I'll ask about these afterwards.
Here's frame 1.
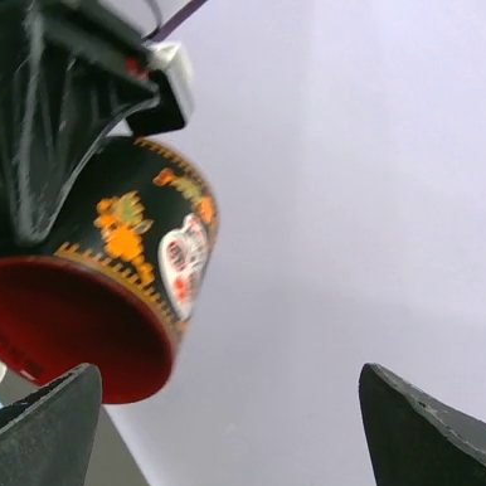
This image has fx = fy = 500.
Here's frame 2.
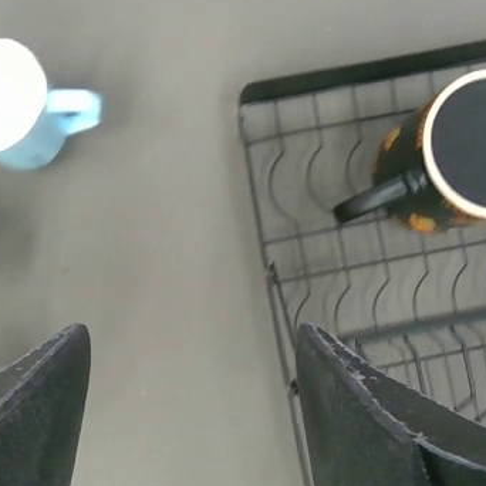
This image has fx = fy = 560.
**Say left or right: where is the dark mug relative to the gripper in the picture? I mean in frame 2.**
Right.

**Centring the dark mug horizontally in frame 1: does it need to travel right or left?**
Right.

